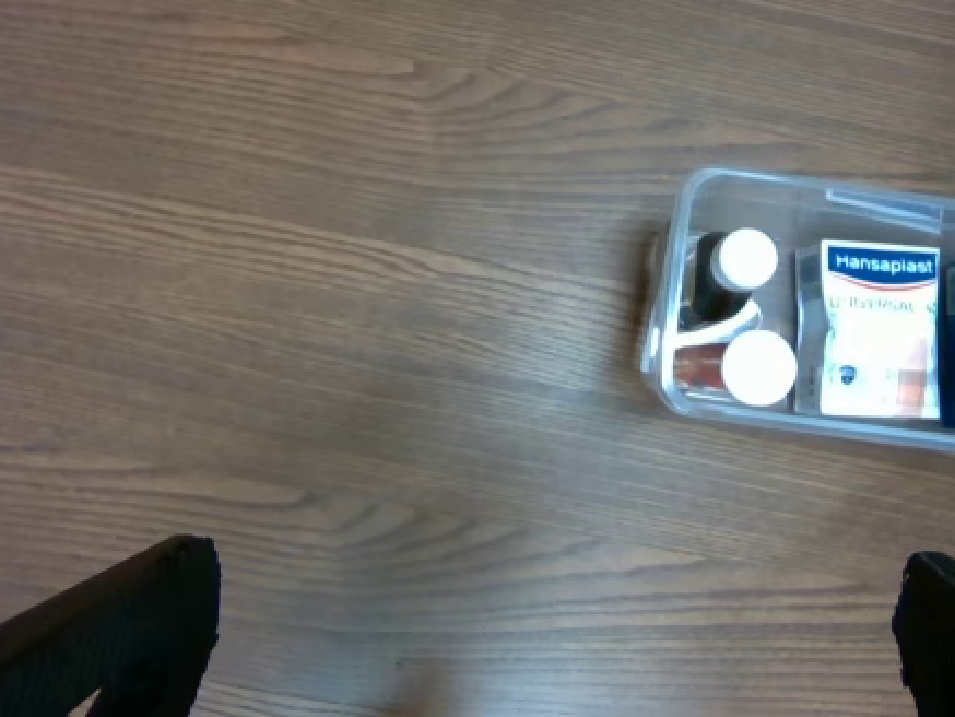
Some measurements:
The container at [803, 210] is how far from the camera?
Estimated at 41.6 centimeters.
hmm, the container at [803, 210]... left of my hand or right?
For the container at [803, 210], it's right.
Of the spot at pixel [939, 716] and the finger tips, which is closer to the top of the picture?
The finger tips are nearer the top of the picture than the spot at pixel [939, 716].
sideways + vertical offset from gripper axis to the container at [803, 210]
Go 14.5 centimeters to the right and 5.1 centimeters down.
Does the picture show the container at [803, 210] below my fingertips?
No.
